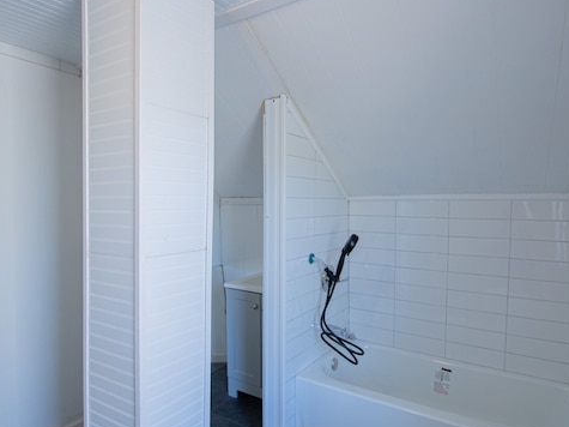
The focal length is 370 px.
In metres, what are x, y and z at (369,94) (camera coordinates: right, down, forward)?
(0.41, -0.58, 1.78)

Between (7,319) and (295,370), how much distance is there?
1.56 m

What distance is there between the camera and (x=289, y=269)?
2.03 m

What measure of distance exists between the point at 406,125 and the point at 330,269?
98 cm

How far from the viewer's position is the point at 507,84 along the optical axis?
1.53 metres

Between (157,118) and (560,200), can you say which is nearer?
(157,118)

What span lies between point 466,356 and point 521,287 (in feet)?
1.82

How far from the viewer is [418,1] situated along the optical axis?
137 cm

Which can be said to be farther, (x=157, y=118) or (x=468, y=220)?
(x=468, y=220)

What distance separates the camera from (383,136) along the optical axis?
1981 millimetres

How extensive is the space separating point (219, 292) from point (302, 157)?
5.61 ft

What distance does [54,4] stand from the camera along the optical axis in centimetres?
153

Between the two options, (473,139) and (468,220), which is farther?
(468,220)

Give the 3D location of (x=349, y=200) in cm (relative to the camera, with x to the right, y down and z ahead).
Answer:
(47, -9, 261)

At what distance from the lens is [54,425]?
2.15 m

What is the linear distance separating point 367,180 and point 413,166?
0.34m

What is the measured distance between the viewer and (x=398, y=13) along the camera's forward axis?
1427 mm

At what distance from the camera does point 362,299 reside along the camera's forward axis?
8.50 feet

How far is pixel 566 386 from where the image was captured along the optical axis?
6.40 ft

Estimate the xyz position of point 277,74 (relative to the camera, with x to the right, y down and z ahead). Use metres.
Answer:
(-0.03, -0.70, 1.88)

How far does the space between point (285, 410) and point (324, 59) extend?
1842 mm

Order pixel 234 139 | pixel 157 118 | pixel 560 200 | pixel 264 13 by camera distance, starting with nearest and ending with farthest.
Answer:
pixel 157 118 < pixel 264 13 < pixel 560 200 < pixel 234 139

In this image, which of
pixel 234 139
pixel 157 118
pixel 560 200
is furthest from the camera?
pixel 234 139
